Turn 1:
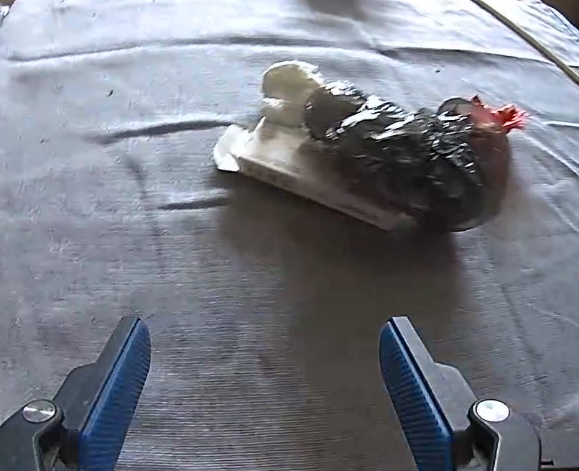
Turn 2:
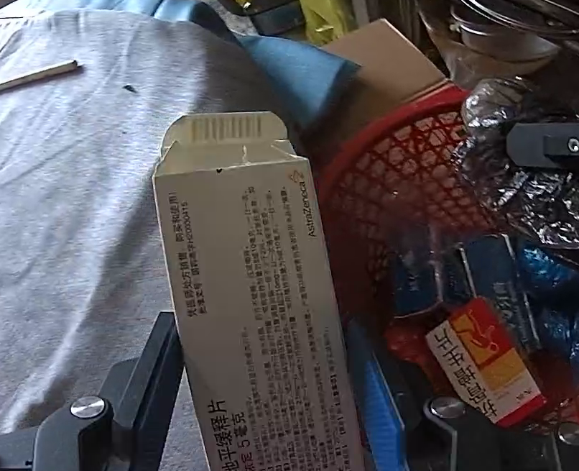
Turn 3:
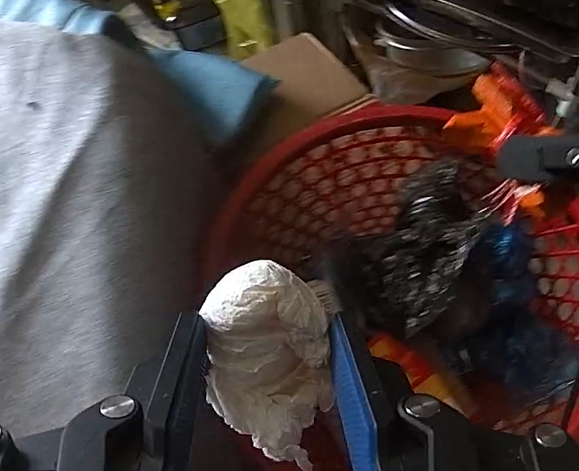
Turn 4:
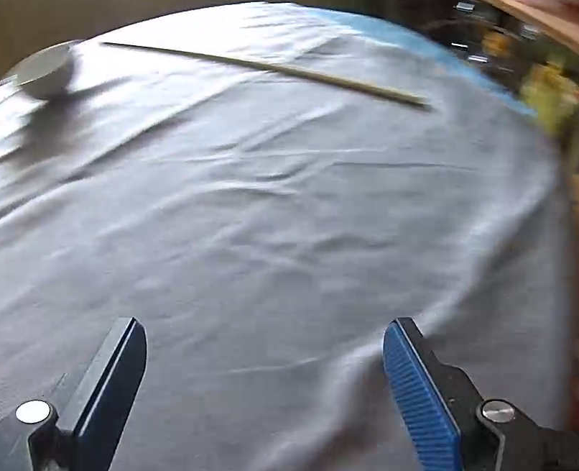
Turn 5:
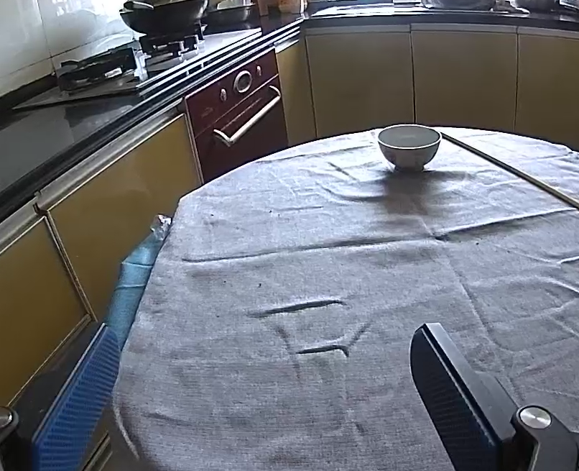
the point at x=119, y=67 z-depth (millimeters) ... 980
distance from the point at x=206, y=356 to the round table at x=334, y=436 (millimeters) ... 166
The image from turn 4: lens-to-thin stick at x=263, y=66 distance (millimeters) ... 500
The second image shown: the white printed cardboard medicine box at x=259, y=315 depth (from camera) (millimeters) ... 115
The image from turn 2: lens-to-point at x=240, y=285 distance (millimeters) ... 114
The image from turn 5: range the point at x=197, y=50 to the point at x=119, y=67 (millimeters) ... 253
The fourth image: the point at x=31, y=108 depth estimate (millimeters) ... 538
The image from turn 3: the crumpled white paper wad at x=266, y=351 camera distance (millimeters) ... 121
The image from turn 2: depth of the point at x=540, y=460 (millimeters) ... 67
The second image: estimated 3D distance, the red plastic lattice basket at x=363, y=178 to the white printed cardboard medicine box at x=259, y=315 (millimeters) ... 192
